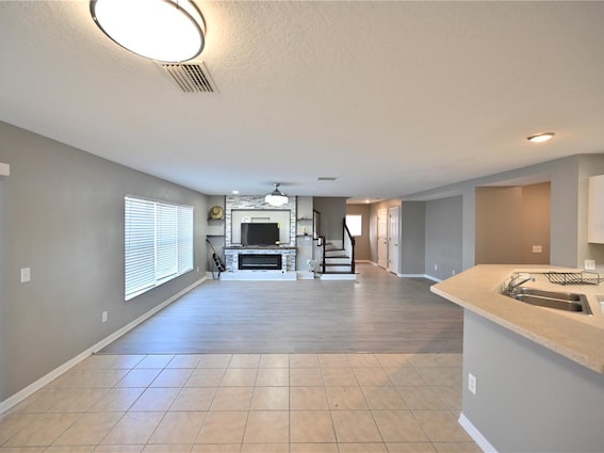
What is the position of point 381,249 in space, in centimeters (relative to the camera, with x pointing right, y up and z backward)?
(287, -85, -1003)

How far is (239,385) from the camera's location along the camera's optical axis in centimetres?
260

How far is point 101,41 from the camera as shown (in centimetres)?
118

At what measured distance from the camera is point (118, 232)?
371 cm

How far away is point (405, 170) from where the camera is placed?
4.20 metres

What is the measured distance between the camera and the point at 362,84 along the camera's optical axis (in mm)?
1597

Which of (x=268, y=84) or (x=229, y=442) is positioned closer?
(x=268, y=84)

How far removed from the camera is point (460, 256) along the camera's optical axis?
6636 millimetres

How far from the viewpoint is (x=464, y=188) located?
17.8 feet

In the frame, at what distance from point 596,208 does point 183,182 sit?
6129 millimetres

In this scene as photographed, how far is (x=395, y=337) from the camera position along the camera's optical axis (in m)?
3.80

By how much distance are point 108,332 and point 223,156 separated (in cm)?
273

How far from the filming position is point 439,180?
17.2 ft

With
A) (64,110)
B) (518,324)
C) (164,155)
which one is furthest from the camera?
(164,155)

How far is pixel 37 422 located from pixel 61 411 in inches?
5.8

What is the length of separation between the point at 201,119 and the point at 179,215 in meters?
4.25

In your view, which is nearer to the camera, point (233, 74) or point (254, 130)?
point (233, 74)

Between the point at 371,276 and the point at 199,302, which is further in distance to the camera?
the point at 371,276

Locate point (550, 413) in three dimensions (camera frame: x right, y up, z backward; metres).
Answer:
(1.28, -0.96, -1.47)

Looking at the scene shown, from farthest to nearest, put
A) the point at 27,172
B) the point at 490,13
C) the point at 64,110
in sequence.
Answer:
the point at 27,172, the point at 64,110, the point at 490,13

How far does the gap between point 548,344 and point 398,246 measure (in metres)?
7.44

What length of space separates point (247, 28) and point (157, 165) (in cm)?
321

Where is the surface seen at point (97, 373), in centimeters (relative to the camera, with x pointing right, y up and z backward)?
(-212, -152, -275)
